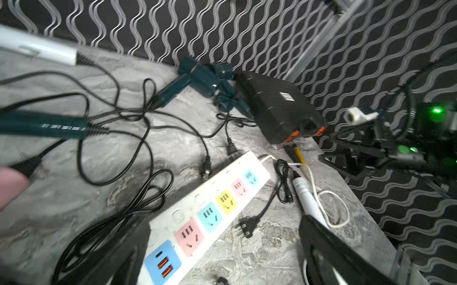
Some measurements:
Measured from the fingertips, the power strip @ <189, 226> is 6.5 inches away.
Relative to the gripper, the plug @ <248, 224> is on the right.
The forward distance from the fingertips along the gripper's pointing direction to the plug @ <248, 224> is 5.2 inches.
